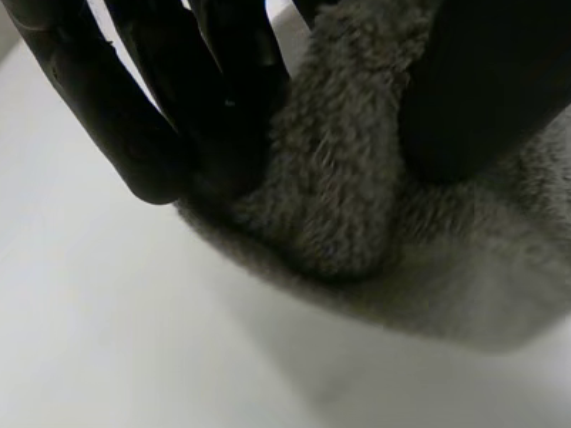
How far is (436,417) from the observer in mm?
211

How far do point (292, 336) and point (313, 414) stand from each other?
36 mm

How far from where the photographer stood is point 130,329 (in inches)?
12.31

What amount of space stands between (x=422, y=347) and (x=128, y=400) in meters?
0.156

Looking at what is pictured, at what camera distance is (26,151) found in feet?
1.602

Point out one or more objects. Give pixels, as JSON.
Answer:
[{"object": "fuzzy cloth", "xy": [349, 169]}]

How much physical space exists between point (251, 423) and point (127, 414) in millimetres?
78

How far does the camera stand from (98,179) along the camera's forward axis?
40.1 centimetres

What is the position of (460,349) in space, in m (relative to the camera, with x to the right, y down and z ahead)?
(0.068, 0.052, 0.217)

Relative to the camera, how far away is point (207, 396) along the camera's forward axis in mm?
264

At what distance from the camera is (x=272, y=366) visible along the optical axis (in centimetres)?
25.2

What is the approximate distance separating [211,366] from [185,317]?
0.034 metres

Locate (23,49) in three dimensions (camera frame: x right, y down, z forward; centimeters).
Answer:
(-29.1, -18.4, 61.8)

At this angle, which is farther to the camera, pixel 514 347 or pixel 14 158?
pixel 14 158

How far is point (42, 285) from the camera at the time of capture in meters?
0.379

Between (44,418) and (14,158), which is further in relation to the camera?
(14,158)

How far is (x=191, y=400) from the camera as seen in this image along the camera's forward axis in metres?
0.268
